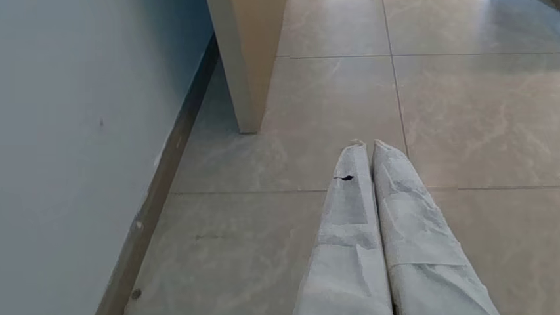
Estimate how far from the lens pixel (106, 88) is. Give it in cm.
About 83.3 cm.

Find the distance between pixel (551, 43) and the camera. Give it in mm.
About 1367 mm.

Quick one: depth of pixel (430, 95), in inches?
About 48.4 in.

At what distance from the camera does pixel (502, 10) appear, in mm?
About 1569 mm.

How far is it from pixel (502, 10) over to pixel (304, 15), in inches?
About 29.9 in.

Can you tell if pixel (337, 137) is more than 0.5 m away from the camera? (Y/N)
Y.

